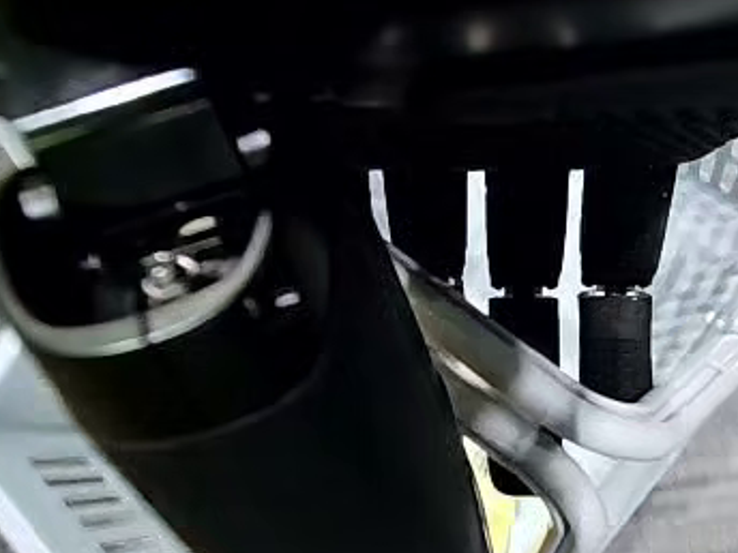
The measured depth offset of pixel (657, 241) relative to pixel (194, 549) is 54 mm.
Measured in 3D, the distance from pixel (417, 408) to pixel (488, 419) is 35 mm.
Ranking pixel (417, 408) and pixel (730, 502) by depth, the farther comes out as pixel (730, 502).
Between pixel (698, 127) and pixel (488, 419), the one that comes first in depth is pixel (698, 127).
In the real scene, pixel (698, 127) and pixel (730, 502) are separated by 558 mm, point to point.
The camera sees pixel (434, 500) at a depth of 74 mm.
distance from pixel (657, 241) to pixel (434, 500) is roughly 79 mm
